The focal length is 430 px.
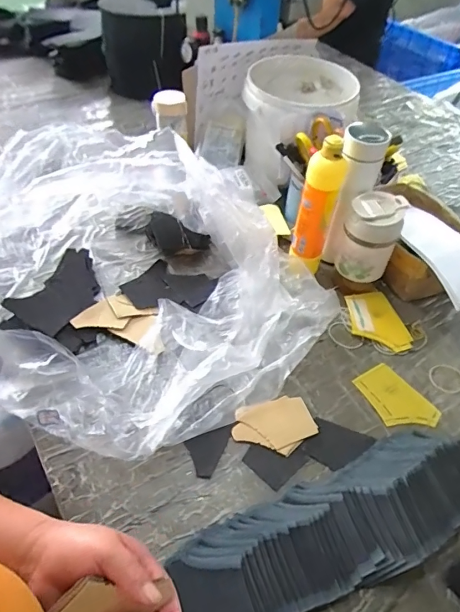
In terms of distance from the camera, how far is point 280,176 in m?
0.789

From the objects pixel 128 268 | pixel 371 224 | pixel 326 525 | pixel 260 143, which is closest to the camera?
pixel 326 525

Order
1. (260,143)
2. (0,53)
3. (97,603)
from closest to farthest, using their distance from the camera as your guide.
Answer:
(97,603) → (260,143) → (0,53)

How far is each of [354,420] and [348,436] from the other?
28mm

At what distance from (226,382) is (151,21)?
89.1cm

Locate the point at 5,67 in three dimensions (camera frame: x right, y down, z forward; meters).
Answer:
(-0.609, -0.646, 1.167)

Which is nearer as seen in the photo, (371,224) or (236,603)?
(236,603)

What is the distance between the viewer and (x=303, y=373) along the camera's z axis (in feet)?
1.979

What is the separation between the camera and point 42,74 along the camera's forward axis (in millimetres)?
1174

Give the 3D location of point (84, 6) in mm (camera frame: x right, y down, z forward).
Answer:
(-419, -862, 1240)

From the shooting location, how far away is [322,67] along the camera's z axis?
84.5 centimetres

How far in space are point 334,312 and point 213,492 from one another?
279 mm

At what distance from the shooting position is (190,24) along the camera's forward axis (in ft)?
3.226

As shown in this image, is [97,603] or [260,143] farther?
[260,143]

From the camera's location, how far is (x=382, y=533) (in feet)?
1.456

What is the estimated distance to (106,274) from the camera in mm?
705

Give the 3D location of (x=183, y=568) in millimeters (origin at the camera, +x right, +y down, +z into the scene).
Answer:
(-47, 263, 431)

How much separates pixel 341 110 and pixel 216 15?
0.366 m

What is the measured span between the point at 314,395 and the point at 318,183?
295 mm

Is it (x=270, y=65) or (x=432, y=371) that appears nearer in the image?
(x=432, y=371)

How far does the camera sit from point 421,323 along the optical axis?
2.204ft

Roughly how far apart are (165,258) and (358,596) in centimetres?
53.7

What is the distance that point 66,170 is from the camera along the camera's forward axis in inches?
24.91
